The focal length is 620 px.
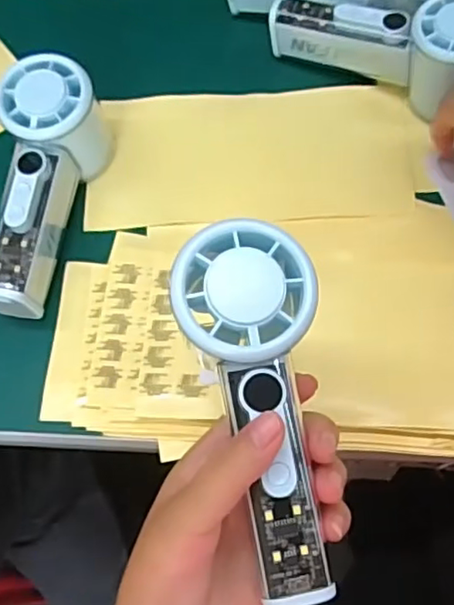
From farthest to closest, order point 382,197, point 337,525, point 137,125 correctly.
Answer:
point 137,125 > point 382,197 > point 337,525

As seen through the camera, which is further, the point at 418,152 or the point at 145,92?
the point at 145,92

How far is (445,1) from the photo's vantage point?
40.7 centimetres

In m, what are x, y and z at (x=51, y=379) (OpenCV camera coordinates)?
(-0.105, 0.047, 0.383)

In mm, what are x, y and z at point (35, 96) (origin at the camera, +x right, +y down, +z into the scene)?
(-112, -121, 400)

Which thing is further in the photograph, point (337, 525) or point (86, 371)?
point (86, 371)

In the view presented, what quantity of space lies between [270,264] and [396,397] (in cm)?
15.4

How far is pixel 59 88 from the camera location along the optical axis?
400 millimetres

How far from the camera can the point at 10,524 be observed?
0.614 metres

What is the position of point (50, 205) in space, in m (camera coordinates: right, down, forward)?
(-0.107, -0.058, 0.403)

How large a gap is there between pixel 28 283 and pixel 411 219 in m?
0.242

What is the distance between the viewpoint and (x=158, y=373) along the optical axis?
36.3cm

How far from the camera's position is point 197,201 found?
434mm

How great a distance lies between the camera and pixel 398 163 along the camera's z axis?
42.6 cm

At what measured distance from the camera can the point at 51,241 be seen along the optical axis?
40.1cm

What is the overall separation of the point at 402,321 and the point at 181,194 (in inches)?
6.78

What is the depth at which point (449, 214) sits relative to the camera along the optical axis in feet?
1.329

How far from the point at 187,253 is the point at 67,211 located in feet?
0.637

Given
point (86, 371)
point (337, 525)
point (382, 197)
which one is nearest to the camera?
point (337, 525)

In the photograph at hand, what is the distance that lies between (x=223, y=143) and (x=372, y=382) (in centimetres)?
20.0

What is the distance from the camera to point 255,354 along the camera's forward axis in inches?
9.56

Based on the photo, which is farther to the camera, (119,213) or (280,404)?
(119,213)

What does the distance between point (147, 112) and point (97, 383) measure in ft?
0.667
